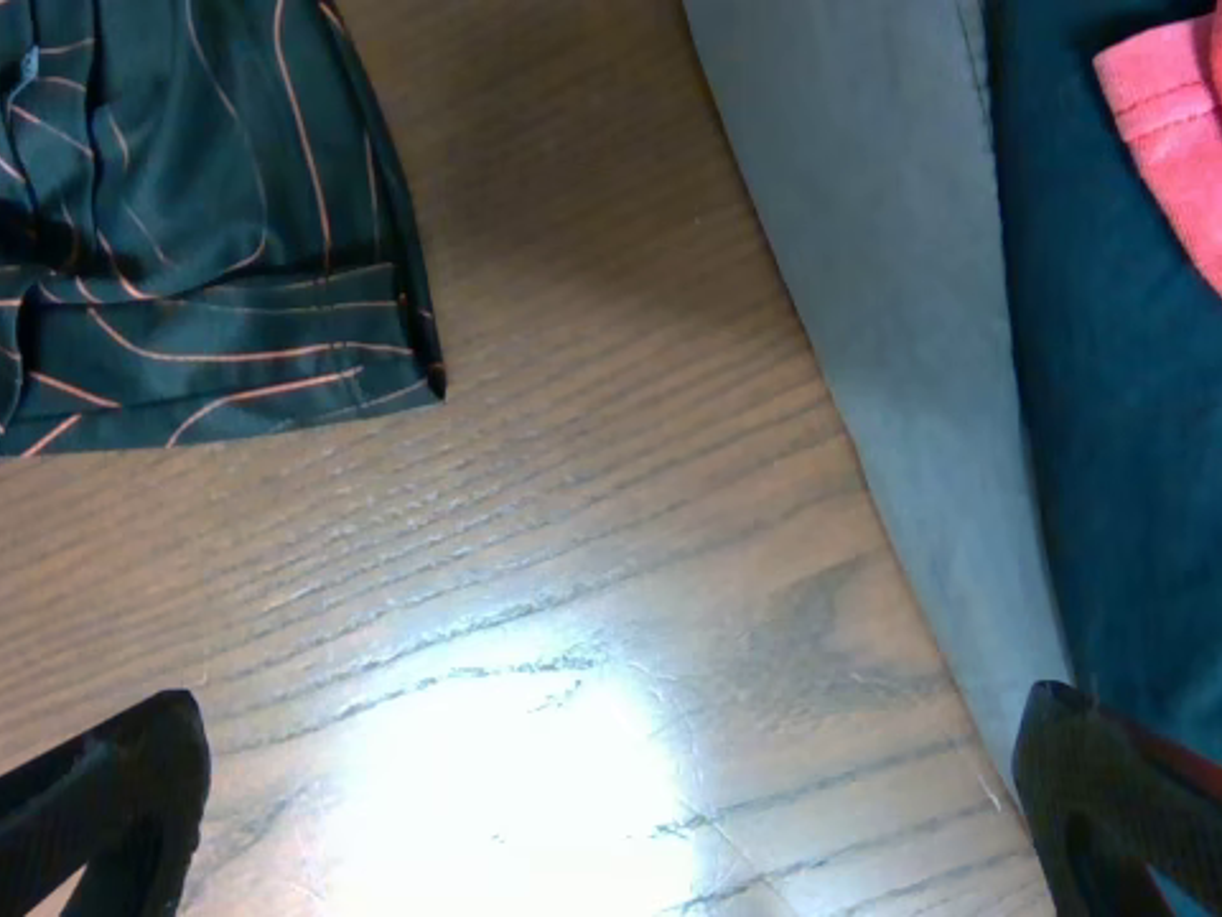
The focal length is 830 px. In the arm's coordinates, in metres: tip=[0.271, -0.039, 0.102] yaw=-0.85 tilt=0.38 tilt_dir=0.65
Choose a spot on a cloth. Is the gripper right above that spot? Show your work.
Cloth: pixel (110, 266)
Spot straight below the gripper: (593, 569)
Error right in the picture ≈ -0.118 m
Error up in the picture ≈ 0.076 m
Picture right, in the arm's axes = (cos(yaw), sin(yaw)) = (cos(-0.85), sin(-0.85)) = (0.660, -0.751)
Picture up, in the arm's axes = (-sin(yaw), cos(yaw)) = (0.751, 0.660)
Move = error right * picture right + error up * picture up = -0.118 * (0.660, -0.751) + 0.076 * (0.751, 0.660) = (-0.021, 0.139) m
New position = tip + move = (0.271, -0.039) + (-0.021, 0.139) = (0.250, 0.100) m
Length of the move = sqrt((-0.021)^2 + 0.139^2) = 0.141 m
Lined up (within 0.02 m)? 0.141 >= 0.02, so no
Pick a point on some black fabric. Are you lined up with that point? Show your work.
Black fabric: pixel (1162, 398)
Spot straight below the gripper: (593, 569)
Error right in the picture ≈ 0.112 m
Error up in the picture ≈ 0.043 m
Picture right, in the arm's axes = (cos(yaw), sin(yaw)) = (cos(-0.85), sin(-0.85)) = (0.660, -0.751)
Picture up, in the arm's axes = (-sin(yaw), cos(yaw)) = (0.751, 0.660)
Move = error right * picture right + error up * picture up = 0.112 * (0.660, -0.751) + 0.043 * (0.751, 0.660) = (0.106, -0.056) m
New position = tip + move = (0.271, -0.039) + (0.106, -0.056) = (0.377, -0.095) m
Length of the move = sqrt(0.106^2 + (-0.056)^2) = 0.120 m
Lined up (within 0.02 m)? 0.120 >= 0.02, so no
